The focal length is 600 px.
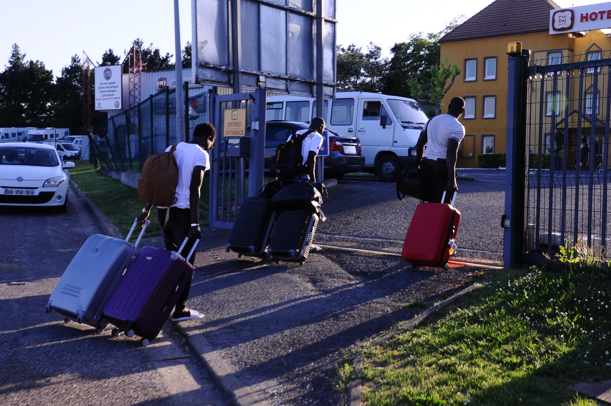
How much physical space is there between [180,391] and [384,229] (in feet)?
19.6

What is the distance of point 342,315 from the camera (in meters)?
5.14

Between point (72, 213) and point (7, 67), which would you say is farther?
point (7, 67)

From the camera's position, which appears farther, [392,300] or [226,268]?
[226,268]

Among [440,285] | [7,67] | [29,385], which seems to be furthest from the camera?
[7,67]

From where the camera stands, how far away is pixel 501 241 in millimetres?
8086

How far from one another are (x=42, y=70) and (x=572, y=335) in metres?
81.2

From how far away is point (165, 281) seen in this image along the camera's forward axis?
14.7 feet

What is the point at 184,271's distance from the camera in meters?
4.60

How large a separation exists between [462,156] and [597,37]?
10918mm

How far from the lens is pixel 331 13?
38.6ft

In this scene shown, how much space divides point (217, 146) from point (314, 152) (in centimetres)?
238

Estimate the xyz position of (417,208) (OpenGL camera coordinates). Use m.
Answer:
(1.21, -0.05, -6.45)

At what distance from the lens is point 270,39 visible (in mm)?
10618

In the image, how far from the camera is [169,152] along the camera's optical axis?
4.89 meters

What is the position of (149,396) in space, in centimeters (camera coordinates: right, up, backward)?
(-95, -117, -361)

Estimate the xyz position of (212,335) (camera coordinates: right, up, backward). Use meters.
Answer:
(-0.73, -1.05, -4.71)

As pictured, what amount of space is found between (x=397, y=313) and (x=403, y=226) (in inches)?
176

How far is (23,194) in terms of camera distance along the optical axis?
39.6 ft

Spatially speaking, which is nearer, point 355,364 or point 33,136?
point 355,364

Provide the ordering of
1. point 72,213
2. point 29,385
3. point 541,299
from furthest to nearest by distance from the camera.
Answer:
point 72,213, point 541,299, point 29,385

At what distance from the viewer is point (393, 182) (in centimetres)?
1568

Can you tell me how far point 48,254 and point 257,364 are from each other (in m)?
5.38
